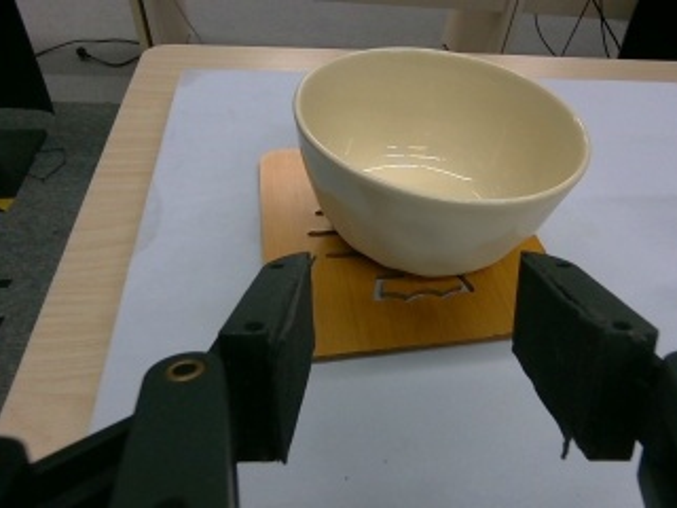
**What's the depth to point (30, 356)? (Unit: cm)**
Roughly 20.1 centimeters.

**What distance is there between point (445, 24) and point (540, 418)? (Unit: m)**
Somewhere around 2.392 meters.

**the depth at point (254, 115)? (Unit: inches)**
Somewhere near 12.1 inches.

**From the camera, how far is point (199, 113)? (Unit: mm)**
305 millimeters from the camera.

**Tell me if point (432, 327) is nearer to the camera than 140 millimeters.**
no

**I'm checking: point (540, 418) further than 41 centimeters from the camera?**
no

